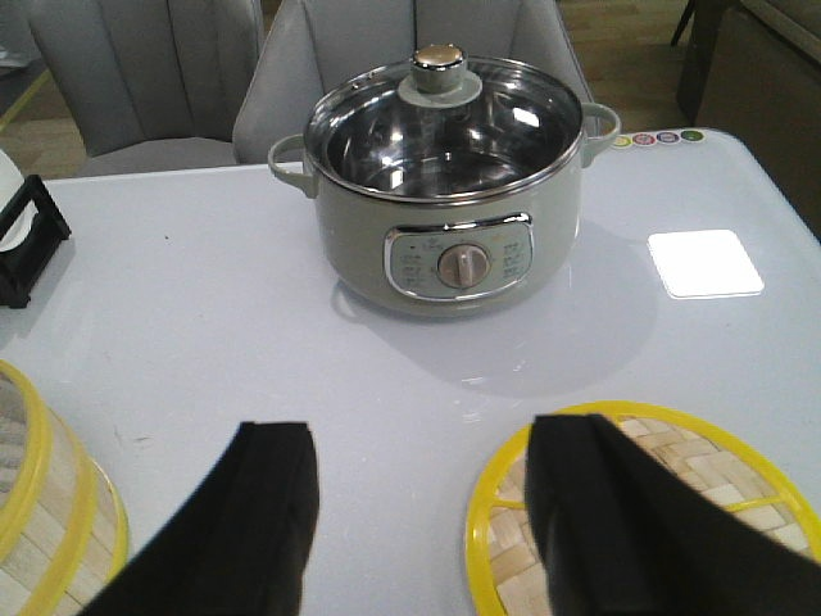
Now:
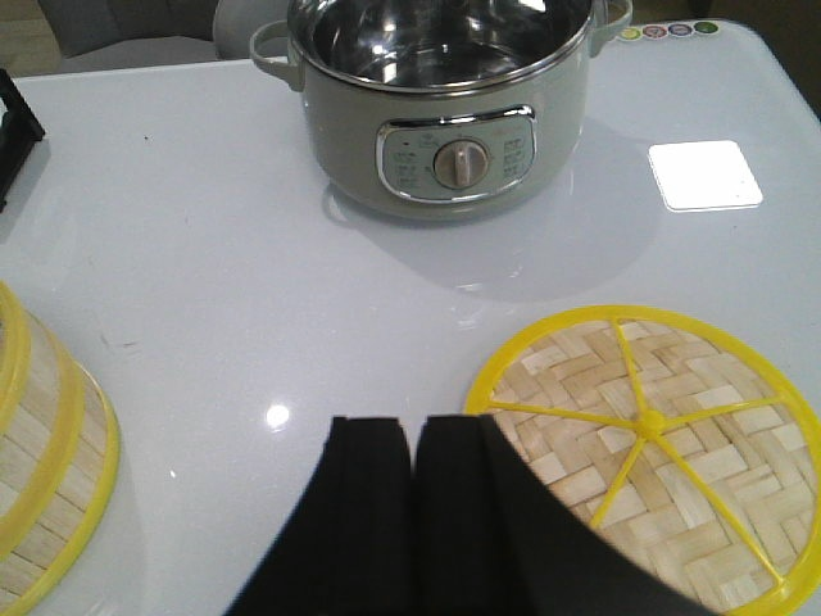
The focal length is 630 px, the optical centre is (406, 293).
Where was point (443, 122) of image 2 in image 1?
[446, 228]
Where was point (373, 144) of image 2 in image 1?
[381, 247]
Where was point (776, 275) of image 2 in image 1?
[771, 372]
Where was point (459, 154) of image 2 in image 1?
[462, 257]
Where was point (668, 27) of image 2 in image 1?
[657, 135]
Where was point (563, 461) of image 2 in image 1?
hidden
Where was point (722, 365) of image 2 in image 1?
[723, 463]
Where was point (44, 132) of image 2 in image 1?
[70, 232]
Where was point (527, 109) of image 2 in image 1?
[525, 216]
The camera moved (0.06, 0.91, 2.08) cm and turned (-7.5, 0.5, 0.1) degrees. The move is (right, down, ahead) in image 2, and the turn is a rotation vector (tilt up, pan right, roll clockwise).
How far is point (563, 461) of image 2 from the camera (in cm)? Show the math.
In image 1: hidden, so can't triangulate
Depth ≈ 37.3 cm
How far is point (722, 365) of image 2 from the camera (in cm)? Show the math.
In image 1: (723, 463)
Lens distortion: small
With the camera's turn undone = (723, 463) rotated by (7.5, -0.5, -0.1) degrees = (708, 376)
Parallax in x = 708 - 722 = -14 px
Pixels from centre = 708 - 406 = 302 px
Depth = (focal length * move right - pixels from centre * move ahead) / parallax = (630 * 0.06 - 302 * 2.08) / (-14) = (37.8 - 628.16) / (-14) = -590.36 / (-14) = 42.2 cm
